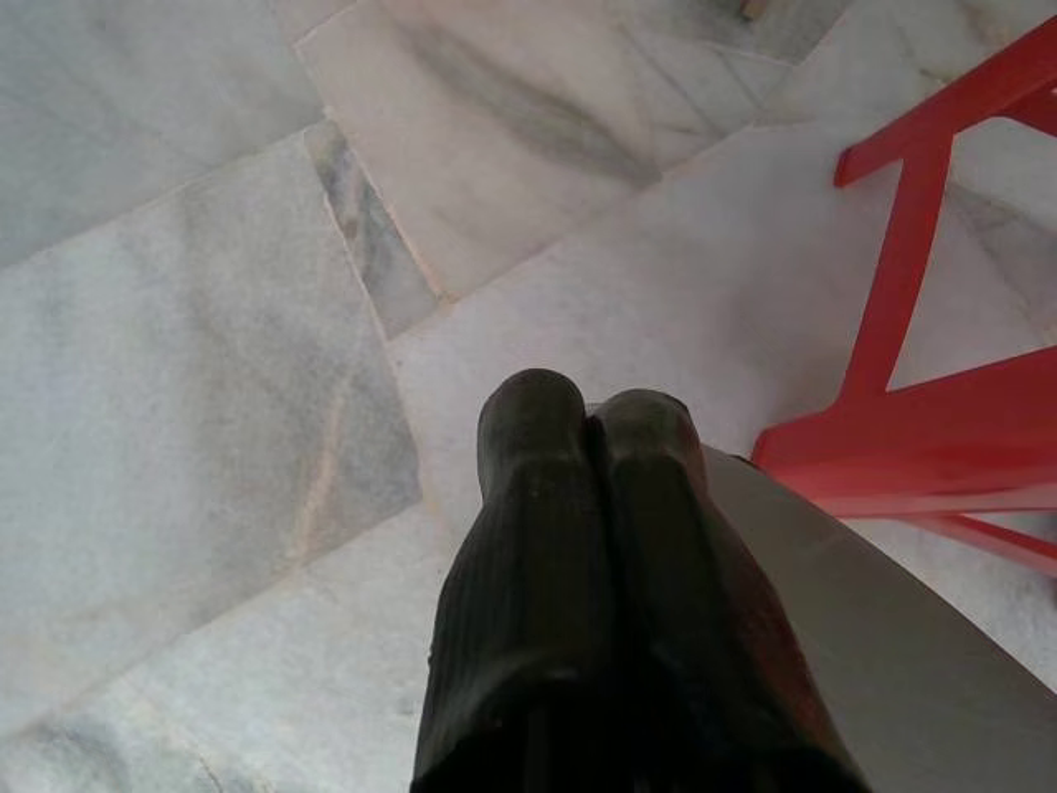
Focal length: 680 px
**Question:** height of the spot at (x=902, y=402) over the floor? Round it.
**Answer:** Roughly 17 cm

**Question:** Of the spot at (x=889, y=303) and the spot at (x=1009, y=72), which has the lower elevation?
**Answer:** The spot at (x=889, y=303)

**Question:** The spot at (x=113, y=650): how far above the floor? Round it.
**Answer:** Roughly 0 cm

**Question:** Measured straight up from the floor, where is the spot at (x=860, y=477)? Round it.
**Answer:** Roughly 13 cm

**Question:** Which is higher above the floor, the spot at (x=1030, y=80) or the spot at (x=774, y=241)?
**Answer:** The spot at (x=1030, y=80)

